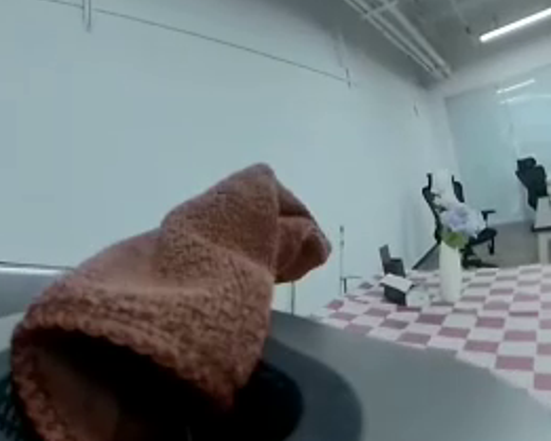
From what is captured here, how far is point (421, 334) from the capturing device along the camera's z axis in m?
0.932

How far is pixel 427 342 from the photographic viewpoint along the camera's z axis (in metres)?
0.880

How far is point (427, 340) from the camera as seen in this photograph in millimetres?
891

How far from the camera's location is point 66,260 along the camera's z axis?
43.27 inches
